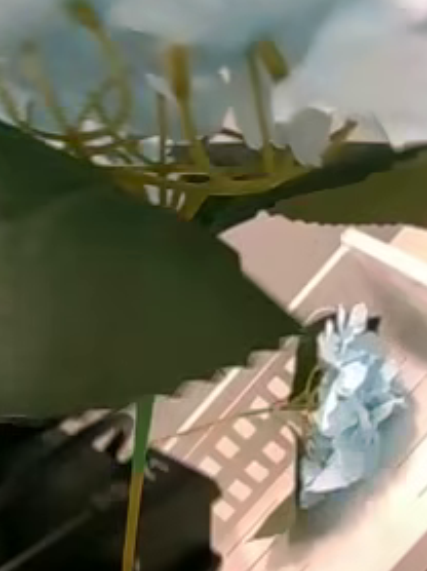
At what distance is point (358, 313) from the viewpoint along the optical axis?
0.725m

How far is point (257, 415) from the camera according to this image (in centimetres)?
77.3

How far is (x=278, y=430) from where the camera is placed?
2.552ft

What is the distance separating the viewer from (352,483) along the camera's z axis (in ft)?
2.268

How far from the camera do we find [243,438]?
77.6cm

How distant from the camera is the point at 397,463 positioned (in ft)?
2.172

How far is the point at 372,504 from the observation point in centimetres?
65.2
